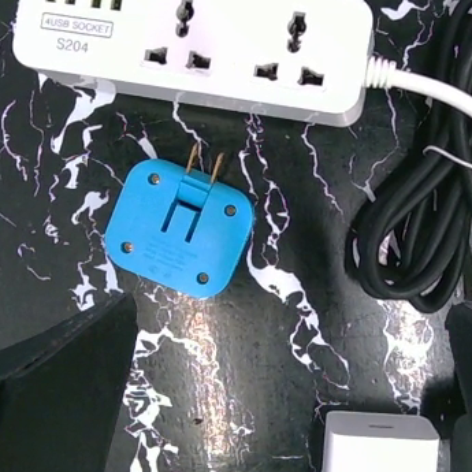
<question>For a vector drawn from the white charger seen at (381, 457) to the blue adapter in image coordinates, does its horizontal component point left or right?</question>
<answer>left</answer>
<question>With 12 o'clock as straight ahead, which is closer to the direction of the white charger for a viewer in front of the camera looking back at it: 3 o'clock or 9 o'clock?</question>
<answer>9 o'clock</answer>
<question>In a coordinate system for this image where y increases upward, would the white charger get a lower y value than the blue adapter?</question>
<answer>yes</answer>
